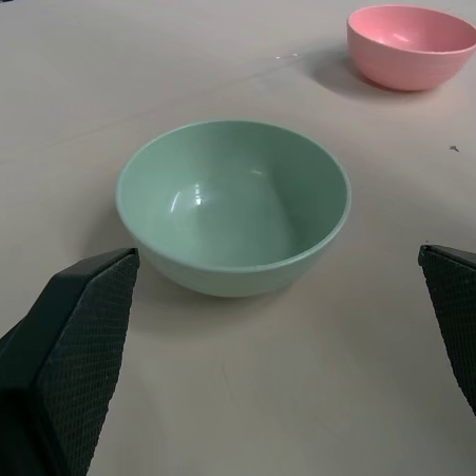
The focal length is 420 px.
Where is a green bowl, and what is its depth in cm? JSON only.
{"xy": [233, 207], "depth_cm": 28.3}
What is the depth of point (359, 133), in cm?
36.4
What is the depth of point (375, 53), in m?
0.385
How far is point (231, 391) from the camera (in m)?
0.201
